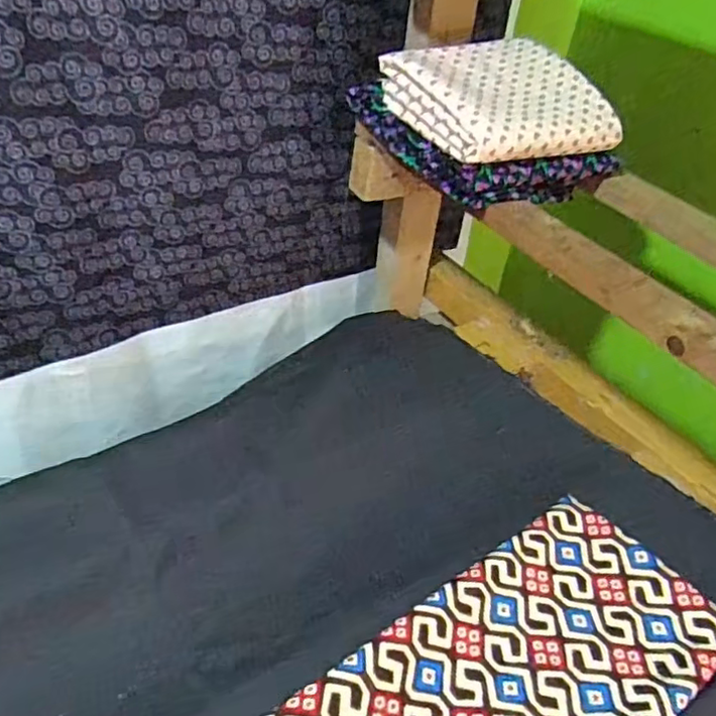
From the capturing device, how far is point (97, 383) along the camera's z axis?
28.48 inches

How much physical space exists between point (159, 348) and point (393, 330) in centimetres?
27.6

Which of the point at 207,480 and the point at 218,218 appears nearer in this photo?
the point at 207,480

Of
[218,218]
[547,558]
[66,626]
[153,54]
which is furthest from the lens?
[218,218]

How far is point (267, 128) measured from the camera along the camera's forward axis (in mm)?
673

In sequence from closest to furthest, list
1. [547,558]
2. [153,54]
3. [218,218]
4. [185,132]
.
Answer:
[547,558] → [153,54] → [185,132] → [218,218]

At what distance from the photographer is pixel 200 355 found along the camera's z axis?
791 millimetres

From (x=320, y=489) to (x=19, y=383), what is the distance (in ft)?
1.169

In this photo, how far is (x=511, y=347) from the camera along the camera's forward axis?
0.733 meters

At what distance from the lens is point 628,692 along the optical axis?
432 millimetres

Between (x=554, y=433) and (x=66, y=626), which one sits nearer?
(x=66, y=626)

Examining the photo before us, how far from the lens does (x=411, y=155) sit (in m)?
0.562

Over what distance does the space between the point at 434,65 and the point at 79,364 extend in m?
0.477

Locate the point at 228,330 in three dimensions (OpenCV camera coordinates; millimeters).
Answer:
(-162, -35, 800)

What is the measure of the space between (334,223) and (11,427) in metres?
0.439

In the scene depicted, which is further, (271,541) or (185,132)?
(185,132)

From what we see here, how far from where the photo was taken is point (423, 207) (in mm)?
745

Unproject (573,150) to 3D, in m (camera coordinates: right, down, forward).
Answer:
(0.187, -0.180, 0.554)

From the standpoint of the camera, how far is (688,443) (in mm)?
632

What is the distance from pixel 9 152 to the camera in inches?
21.17

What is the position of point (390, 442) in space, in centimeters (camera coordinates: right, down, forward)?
(3.1, 7.9, 60.3)

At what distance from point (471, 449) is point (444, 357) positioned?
0.127 metres

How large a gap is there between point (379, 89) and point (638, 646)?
0.502 meters
